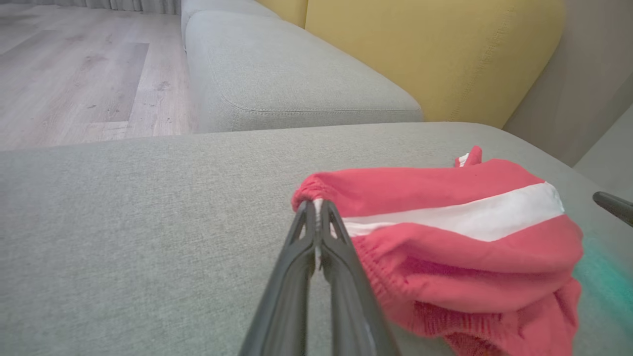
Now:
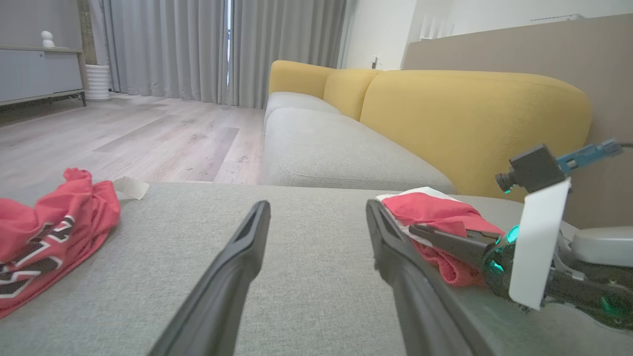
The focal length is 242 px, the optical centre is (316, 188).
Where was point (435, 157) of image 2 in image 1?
[400, 76]
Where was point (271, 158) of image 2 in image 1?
[204, 86]
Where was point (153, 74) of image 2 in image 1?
out of view
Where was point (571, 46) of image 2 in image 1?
out of view
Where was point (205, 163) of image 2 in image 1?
[112, 96]
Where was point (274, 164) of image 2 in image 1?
[210, 96]
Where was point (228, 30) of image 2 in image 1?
out of view
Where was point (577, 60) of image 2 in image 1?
out of view
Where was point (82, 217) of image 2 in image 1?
out of view
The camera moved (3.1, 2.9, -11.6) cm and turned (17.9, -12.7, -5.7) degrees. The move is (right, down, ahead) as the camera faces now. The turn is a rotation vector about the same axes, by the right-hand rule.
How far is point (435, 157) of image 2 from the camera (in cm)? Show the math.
Same point in image 1: (400, 76)
Lens distortion: small
Corrected for the turn = (400, 76) rotated by (-17.9, 12.7, 5.7) degrees = (463, 163)
Disparity in x = 463 − 435 = 28 px
Pixels from centre = 463 − 316 = 147 px
Depth = (focal length × move right − pixels from centre × move ahead) / disparity = (242 × 3.1 − 147 × (-11.6)) / 28 = (750.2 − (-1705.2)) / 28 = 2455.4 / 28 = 87.7 cm
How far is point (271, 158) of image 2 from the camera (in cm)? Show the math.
Same point in image 1: (204, 86)
Lens distortion: small
Corrected for the turn = (204, 86) rotated by (-17.9, 12.7, 5.7) degrees = (276, 164)
Disparity in y = 164 − 158 = 6 px, too small to triangulate
Depth ≈ 78.0 cm
